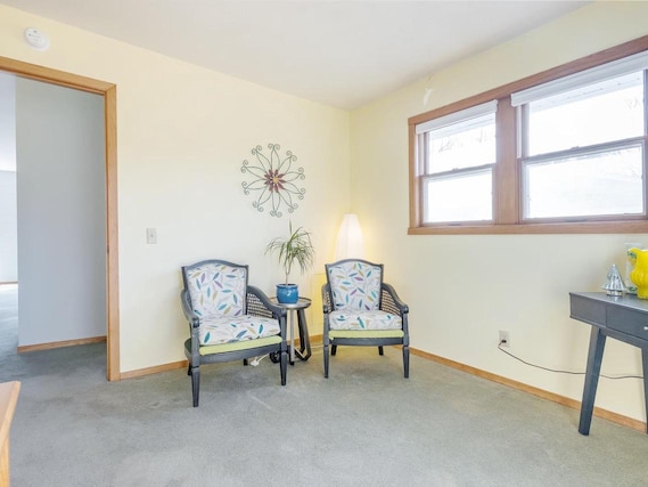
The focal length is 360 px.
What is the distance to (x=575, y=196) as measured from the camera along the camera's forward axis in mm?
2434

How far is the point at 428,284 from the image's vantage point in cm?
326

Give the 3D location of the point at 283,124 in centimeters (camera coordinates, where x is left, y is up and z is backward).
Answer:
(42, 120, -360)

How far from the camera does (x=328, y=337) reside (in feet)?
9.23

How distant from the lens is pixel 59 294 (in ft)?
11.7

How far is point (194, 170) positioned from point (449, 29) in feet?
7.38

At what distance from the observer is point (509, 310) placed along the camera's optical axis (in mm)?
2697

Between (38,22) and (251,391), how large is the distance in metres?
2.92

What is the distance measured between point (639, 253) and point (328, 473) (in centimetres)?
192

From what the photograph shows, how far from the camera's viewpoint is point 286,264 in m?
3.55

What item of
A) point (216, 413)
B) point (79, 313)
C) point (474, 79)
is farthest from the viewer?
point (79, 313)

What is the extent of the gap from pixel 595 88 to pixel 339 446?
267 centimetres

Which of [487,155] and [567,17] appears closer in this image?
[567,17]

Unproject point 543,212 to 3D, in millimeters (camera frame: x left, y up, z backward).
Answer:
(-1569, 220, -2587)

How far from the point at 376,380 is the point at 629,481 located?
1.48m

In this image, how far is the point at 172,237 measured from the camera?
293 cm

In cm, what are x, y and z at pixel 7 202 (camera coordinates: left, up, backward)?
(717, 93, -784)

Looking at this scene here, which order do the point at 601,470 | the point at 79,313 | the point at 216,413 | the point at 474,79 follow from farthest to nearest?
the point at 79,313 → the point at 474,79 → the point at 216,413 → the point at 601,470

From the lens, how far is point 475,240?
9.54ft

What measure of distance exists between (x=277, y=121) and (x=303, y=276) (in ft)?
5.26

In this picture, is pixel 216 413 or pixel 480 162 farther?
pixel 480 162

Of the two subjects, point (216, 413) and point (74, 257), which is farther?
point (74, 257)

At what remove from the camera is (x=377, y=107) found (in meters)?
3.78
